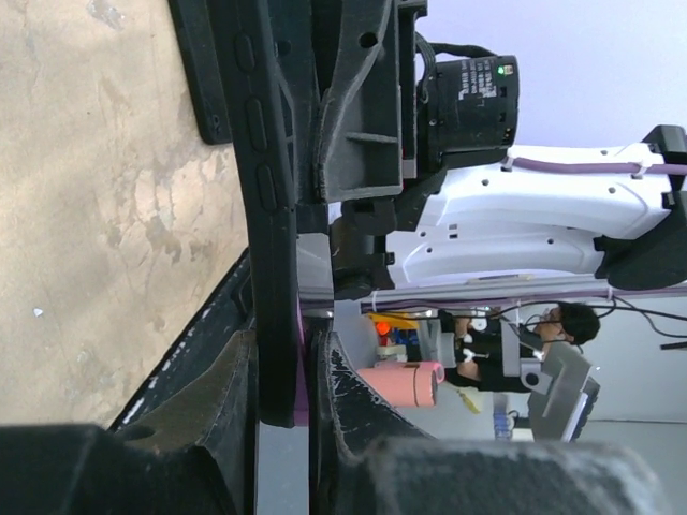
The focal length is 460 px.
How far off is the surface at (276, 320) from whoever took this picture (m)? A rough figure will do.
0.12
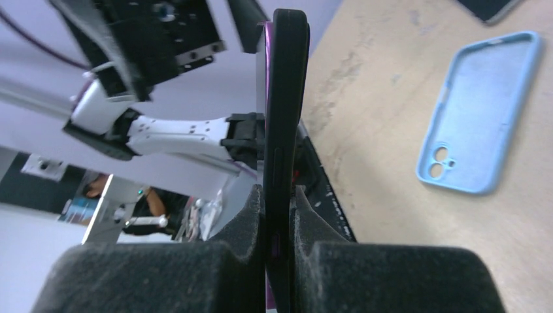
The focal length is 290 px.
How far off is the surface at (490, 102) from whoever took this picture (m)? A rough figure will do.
0.26
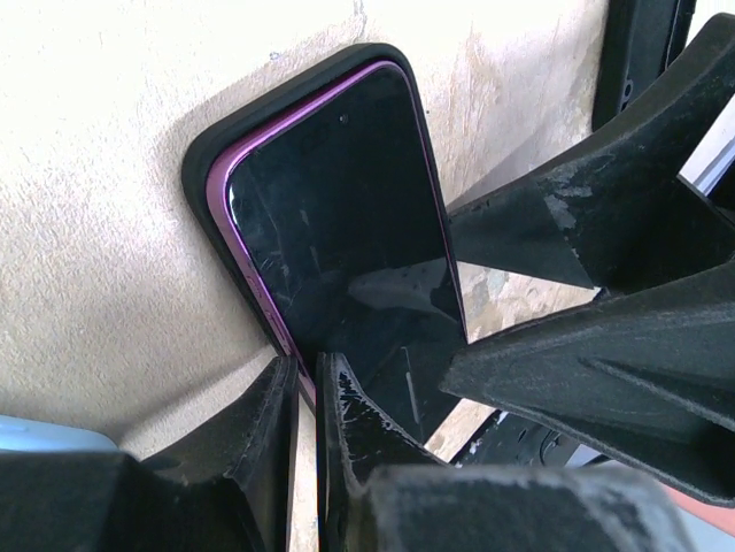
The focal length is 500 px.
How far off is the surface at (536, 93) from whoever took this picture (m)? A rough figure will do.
0.22
